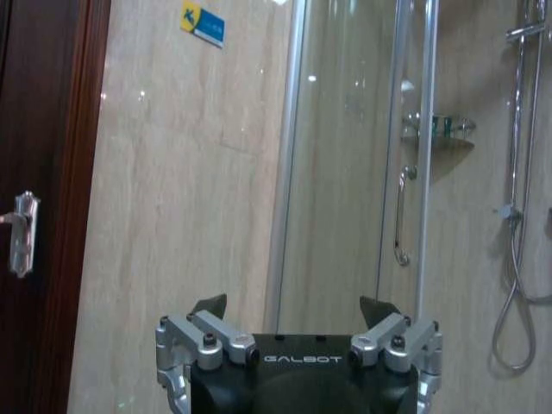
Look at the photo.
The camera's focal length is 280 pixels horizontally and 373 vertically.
I'd like to know the distance between the point at (538,62) and the point at (253,101). In millimetres, please.
1057 mm

I'd like to know the distance between the point at (262,77) and the point at (362,245). In millimetres, please.
498 mm

I'd like to know the distance between the point at (183,271) and the point at (198,266). In millimetres, please.
42 mm

Checking: how far is the point at (183,271) from my camera right now (millimetres)?
761 mm

How far is the point at (198,266) from me, looking through this camera (millimetres)?
782 mm

